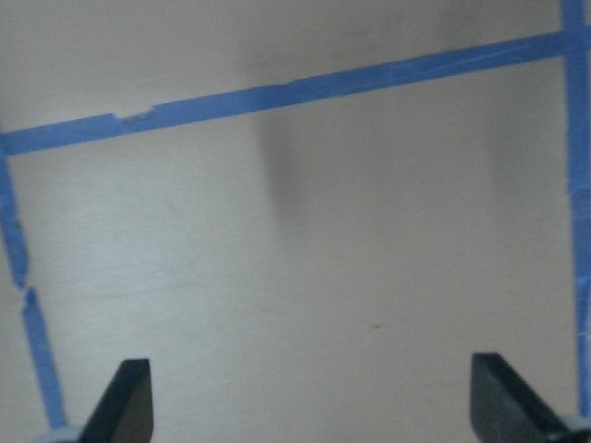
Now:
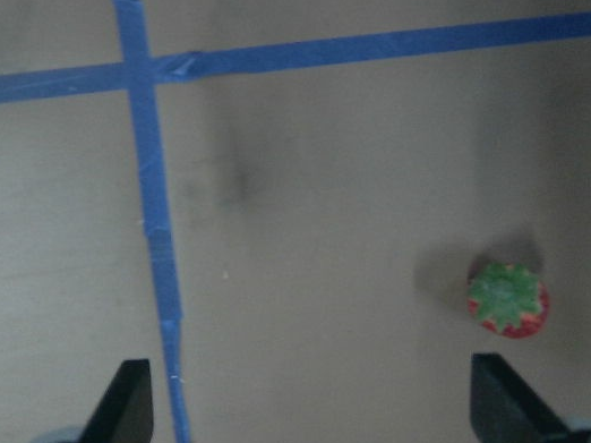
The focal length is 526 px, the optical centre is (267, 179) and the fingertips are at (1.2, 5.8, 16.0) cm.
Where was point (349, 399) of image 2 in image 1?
out of view
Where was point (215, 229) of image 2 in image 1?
out of view
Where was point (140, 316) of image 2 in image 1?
[557, 273]
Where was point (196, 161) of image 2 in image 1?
out of view
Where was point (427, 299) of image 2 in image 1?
out of view
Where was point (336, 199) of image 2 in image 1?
out of view
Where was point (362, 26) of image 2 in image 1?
out of view
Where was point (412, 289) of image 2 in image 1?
out of view
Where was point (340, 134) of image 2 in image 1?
out of view
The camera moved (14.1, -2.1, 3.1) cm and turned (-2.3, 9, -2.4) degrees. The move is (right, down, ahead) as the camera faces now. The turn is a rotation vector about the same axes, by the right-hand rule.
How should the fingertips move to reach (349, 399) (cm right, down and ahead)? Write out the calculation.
In image 1: out of view, so can't triangulate
Depth ~ 24.4 cm
Right of the camera = (x - centre x) * depth / focal length = (349 - 267) * 24.4 / 526 = 3.8 cm
Down from the camera = (y - centre y) * depth / focal length = (399 - 179) * 24.4 / 526 = 10.2 cm
From the fingertips = (right, down, depth) - fingertips = (3.8, 10.2, 24.4) - (1.2, 5.8, 16.0) = (2.6, 4.4, 8.4) cm
Is that point where the fingertips would close? no
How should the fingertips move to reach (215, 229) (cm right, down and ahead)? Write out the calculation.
In image 1: out of view, so can't triangulate
Depth ~ 21.6 cm
Right of the camera = (x - centre x) * depth / focal length = (215 - 267) * 21.6 / 526 = -2.1 cm
Down from the camera = (y - centre y) * depth / focal length = (229 - 179) * 21.6 / 526 = 2.1 cm
From the fingertips = (right, down, depth) - fingertips = (-2.1, 2.1, 21.6) - (1.2, 5.8, 16.0) = (-3.3, -3.7, 5.6) cm
Is that point where the fingertips would close? no
